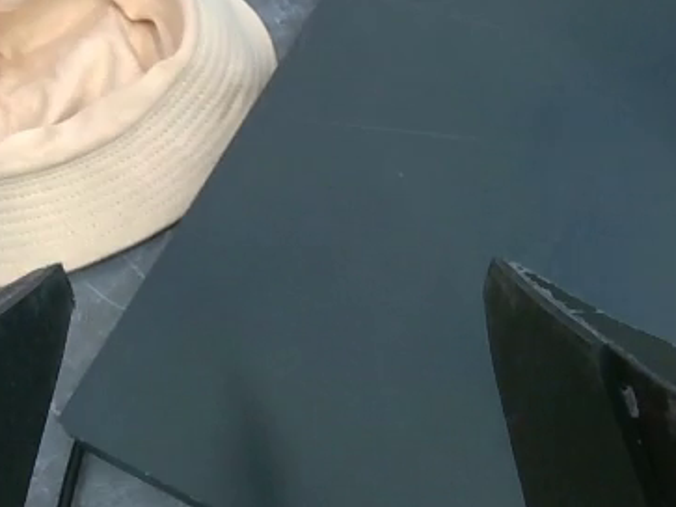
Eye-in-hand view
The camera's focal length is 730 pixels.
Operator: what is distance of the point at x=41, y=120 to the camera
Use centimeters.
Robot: 40.2 cm
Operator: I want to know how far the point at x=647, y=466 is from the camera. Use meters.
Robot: 0.089 m
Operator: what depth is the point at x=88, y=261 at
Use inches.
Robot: 15.0 in
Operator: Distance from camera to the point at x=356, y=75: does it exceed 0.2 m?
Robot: yes
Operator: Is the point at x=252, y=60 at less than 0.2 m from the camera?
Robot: no
